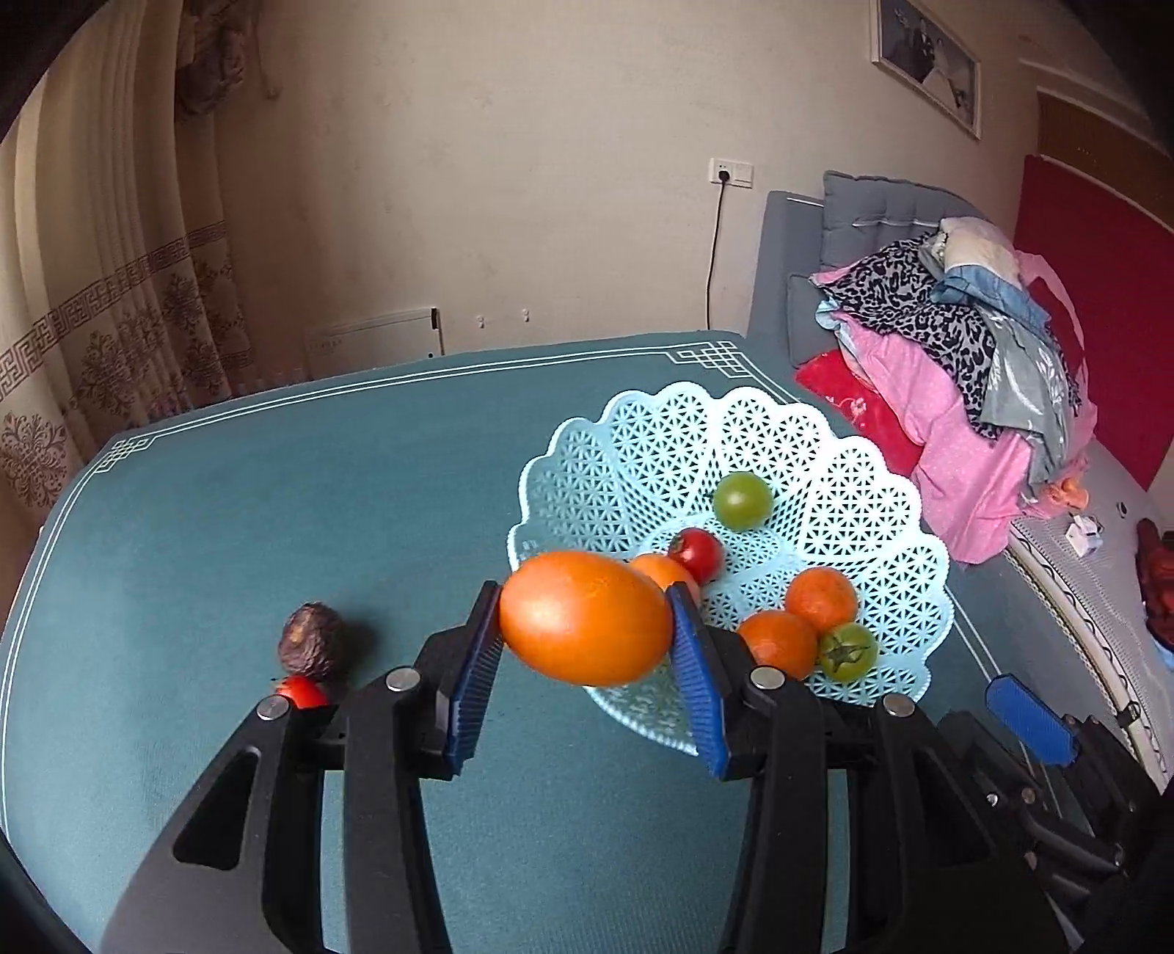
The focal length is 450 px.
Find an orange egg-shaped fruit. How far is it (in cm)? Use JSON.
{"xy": [580, 617], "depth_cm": 9.7}
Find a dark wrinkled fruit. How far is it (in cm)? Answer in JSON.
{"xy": [312, 637], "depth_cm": 16.8}
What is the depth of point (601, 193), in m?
1.14
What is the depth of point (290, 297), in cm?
102.7
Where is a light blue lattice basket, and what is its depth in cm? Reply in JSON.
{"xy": [617, 481], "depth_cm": 25.5}
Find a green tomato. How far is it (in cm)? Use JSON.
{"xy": [850, 650], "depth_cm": 15.2}
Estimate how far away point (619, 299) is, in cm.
139.0
